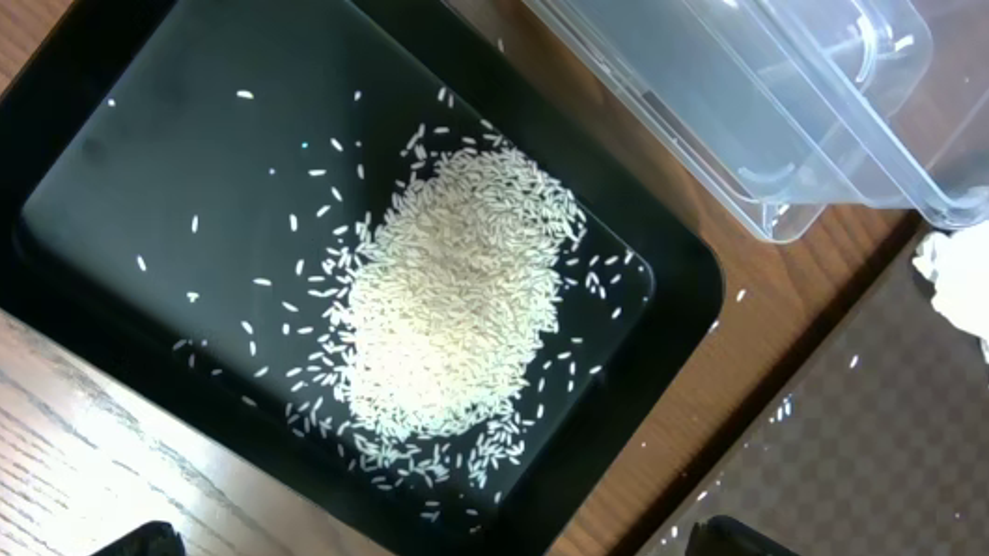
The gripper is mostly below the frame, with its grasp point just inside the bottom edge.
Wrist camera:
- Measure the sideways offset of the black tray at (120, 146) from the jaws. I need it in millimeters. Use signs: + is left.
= 128
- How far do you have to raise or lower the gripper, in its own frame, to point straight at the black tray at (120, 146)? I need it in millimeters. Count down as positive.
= -34
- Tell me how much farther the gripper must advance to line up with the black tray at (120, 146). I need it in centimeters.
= 18.5
